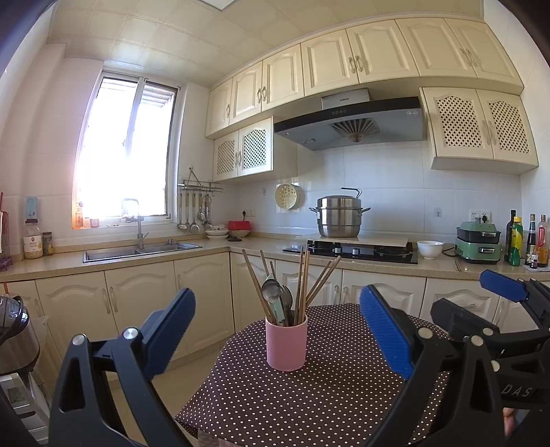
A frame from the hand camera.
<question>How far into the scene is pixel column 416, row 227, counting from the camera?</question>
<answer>1.21 m.</answer>
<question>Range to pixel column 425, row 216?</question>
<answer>1.17 m.</answer>
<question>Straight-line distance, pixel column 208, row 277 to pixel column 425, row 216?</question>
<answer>1.50 m.</answer>
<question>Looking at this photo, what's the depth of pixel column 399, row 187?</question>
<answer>1.26 m.</answer>
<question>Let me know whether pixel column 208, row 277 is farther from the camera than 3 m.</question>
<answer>No.</answer>
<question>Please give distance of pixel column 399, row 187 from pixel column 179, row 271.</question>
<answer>1.52 m.</answer>
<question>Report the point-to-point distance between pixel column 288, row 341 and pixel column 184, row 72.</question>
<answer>2.20 m.</answer>
